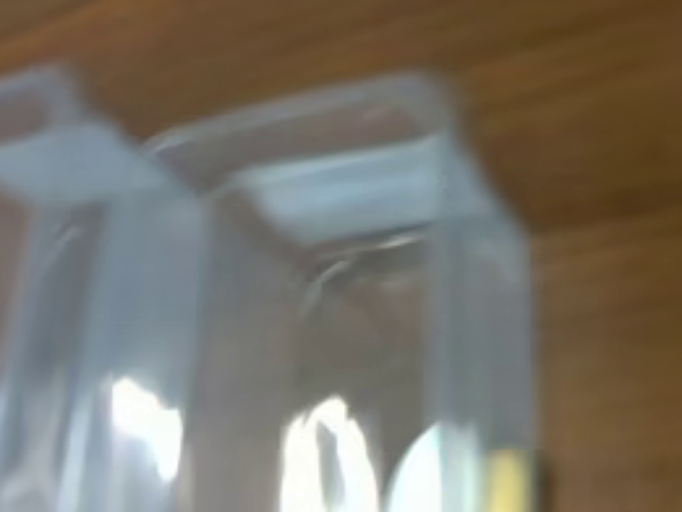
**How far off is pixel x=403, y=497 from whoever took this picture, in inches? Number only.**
12.6

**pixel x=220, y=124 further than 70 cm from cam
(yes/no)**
no

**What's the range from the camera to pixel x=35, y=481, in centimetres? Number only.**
43.4

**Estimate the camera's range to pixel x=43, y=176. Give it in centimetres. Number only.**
45.0

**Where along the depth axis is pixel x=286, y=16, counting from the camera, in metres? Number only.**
0.465

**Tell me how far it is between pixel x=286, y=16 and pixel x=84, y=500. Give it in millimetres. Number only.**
257

